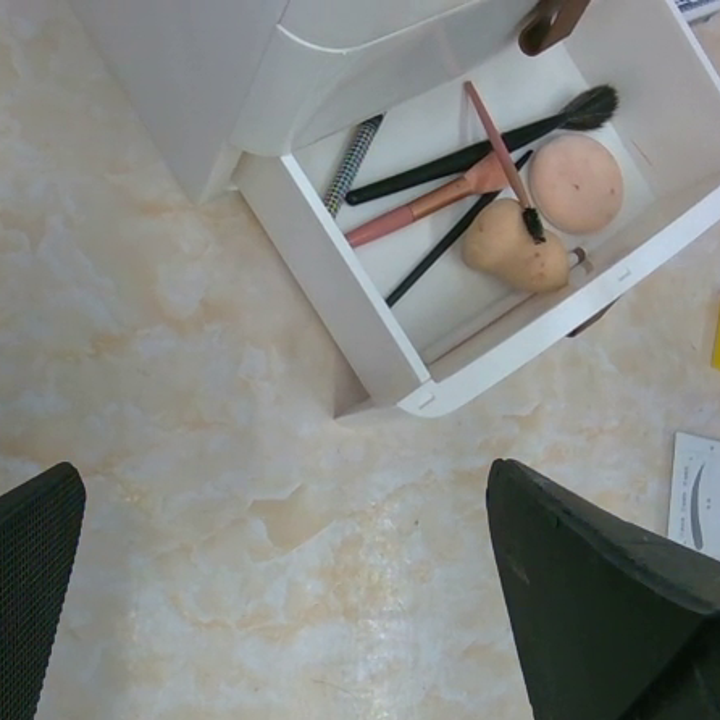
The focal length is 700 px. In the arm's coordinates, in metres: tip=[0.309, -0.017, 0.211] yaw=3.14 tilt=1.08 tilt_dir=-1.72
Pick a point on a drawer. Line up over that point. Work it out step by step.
Drawer: pixel (394, 339)
Where the gripper would land: (175, 500)
Gap right in the picture ≈ 0.080 m
Gap up in the picture ≈ 0.066 m
Picture right, in the arm's axes = (cos(yaw), sin(yaw)) = (cos(3.14), sin(3.14)) = (-1.000, 0.002)
Picture up, in the arm's axes = (-sin(yaw), cos(yaw)) = (-0.002, -1.000)
Move = gap right × picture right + gap up × picture up = 0.080 × (-1.000, 0.002) + 0.066 × (-0.002, -1.000) = (-0.080, -0.066) m
New position = tip + move = (0.309, -0.017) + (-0.080, -0.066) = (0.229, -0.083) m
Length of the move = √((-0.080)² + (-0.066)²) = 0.104 m
Lined up before moving (within 0.02 m)? 0.104 ≥ 0.02, so no
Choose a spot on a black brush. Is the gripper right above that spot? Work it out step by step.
Black brush: pixel (593, 105)
Where the gripper would land: (175, 500)
Gap right in the picture ≈ 0.223 m
Gap up in the picture ≈ 0.221 m
Picture right, in the arm's axes = (cos(yaw), sin(yaw)) = (cos(3.14), sin(3.14)) = (-1.000, 0.002)
Picture up, in the arm's axes = (-sin(yaw), cos(yaw)) = (-0.002, -1.000)
Move = gap right × picture right + gap up × picture up = 0.223 × (-1.000, 0.002) + 0.221 × (-0.002, -1.000) = (-0.223, -0.221) m
New position = tip + move = (0.309, -0.017) + (-0.223, -0.221) = (0.086, -0.238) m
Length of the move = √((-0.223)² + (-0.221)²) = 0.314 m
Lined up (within 0.02 m)? 0.314 ≥ 0.02, so no
